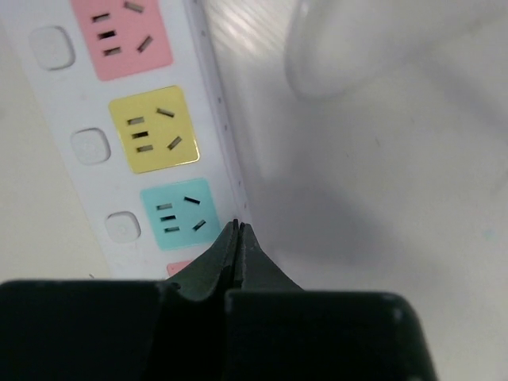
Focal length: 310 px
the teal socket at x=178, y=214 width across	33 mm.
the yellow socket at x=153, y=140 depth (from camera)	140 mm.
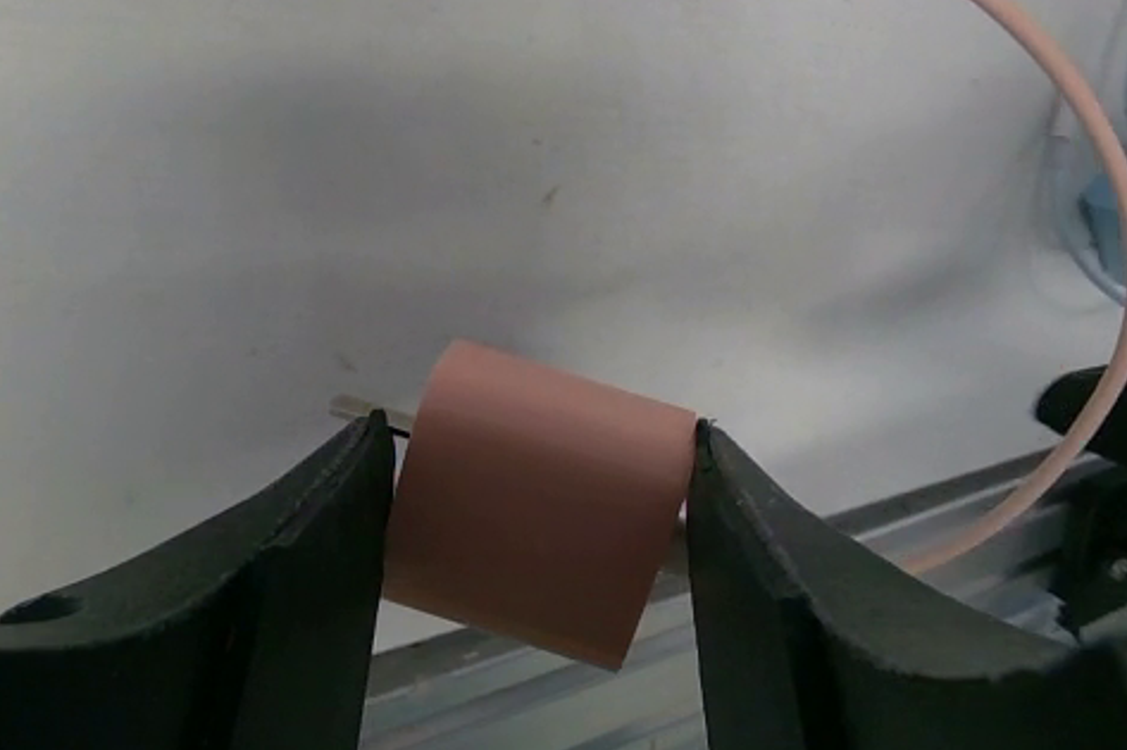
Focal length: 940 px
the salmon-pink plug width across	42 mm.
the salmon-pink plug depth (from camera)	139 mm.
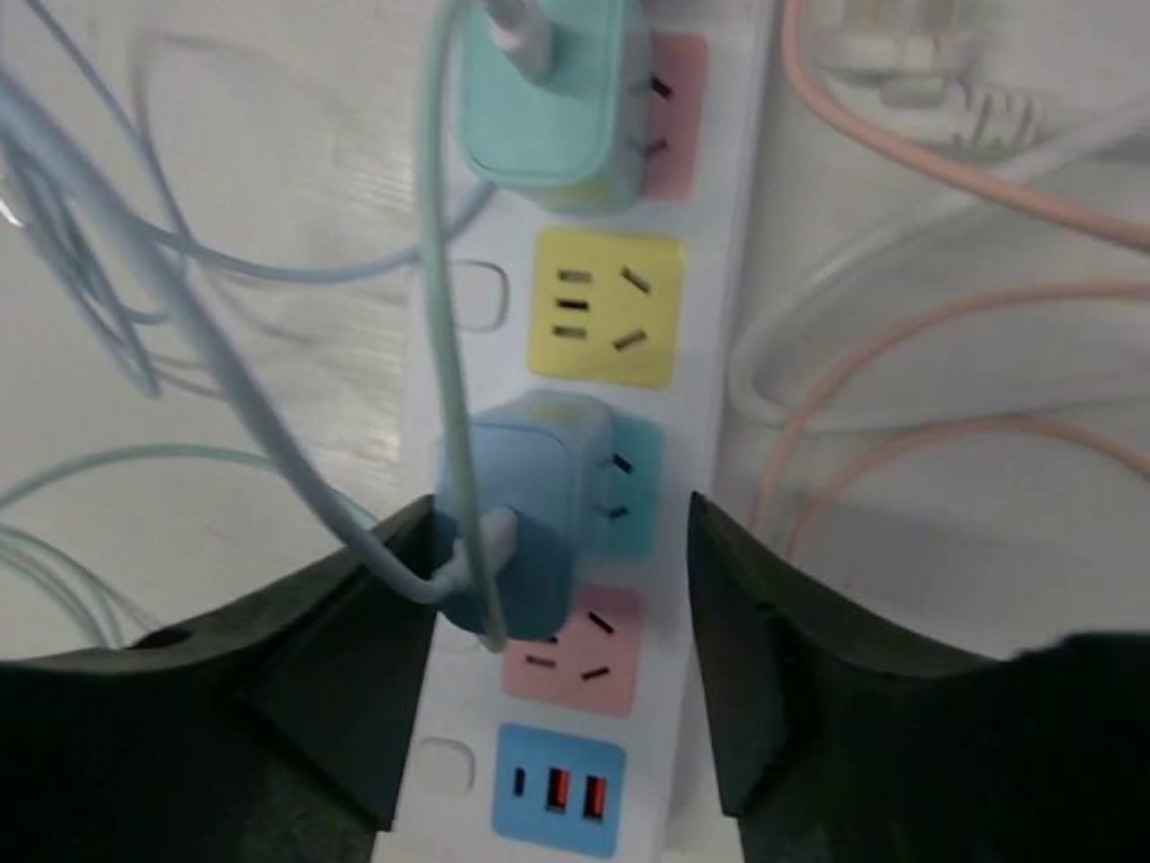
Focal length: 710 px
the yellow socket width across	37 mm.
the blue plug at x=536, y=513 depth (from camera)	131 mm.
